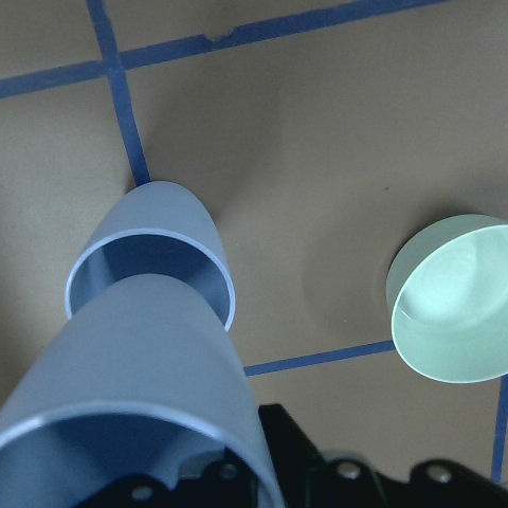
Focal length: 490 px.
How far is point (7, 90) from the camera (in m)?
0.28
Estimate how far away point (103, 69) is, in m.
0.28
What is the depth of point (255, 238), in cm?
32.9
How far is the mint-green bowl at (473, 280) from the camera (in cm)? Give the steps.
Physical size ≈ 11.5 cm
Opposite edges: (473, 215), (473, 381)
Apparent size = 381 - 215 = 166 px
Distance from the camera = focal length · physical size / apparent size = 490 · 11.5 / 166 = 33.9 cm
